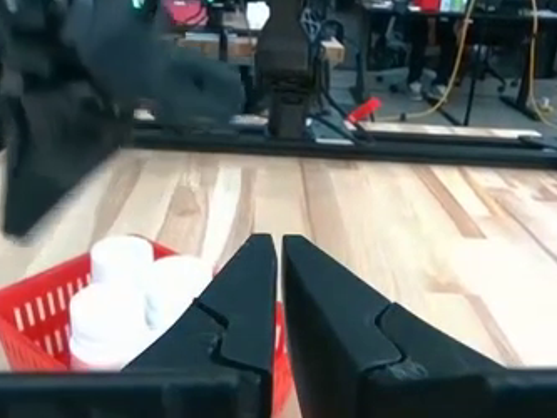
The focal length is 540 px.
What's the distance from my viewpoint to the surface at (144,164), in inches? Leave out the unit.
25.3
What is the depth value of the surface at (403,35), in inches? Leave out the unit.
150.5
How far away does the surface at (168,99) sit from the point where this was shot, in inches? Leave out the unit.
8.7
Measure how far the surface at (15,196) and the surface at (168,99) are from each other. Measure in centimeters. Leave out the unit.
10.5
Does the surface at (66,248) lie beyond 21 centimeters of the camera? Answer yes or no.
yes
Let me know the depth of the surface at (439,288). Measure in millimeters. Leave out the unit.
444
